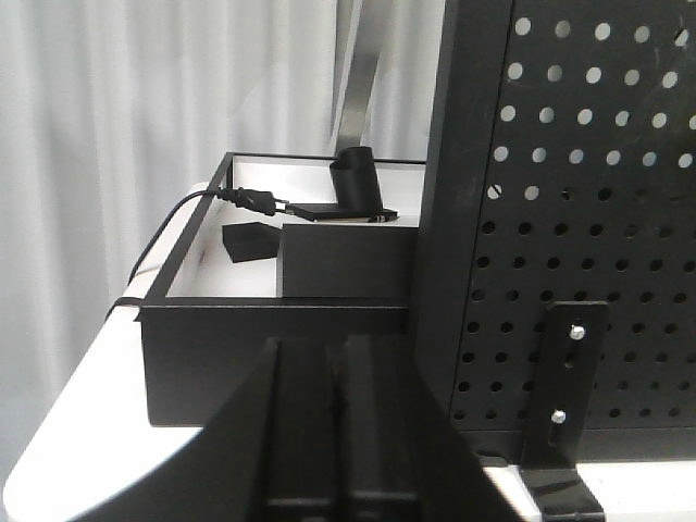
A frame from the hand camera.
Question: Work out how long the black cylinder at column 353, row 174 is. Use centimeters. Digits only.
Answer: 7.5

Question: How far should the jaws open to grab the black cylinder at column 353, row 174? Use centimeters. Digits only.
Answer: 5.0

Question: I'd like the distance from the camera to the black cylinder at column 353, row 174. Use centimeters. Digits only.
Answer: 60.1

Question: How far is the metal bracket at column 576, row 325 from me, looking through this camera? Use centimeters. Digits only.
Answer: 24.4

Question: Checking: how far is the metal bracket at column 576, row 325 from the black cylinder at column 353, row 174? Use centimeters. Digits only.
Answer: 38.5

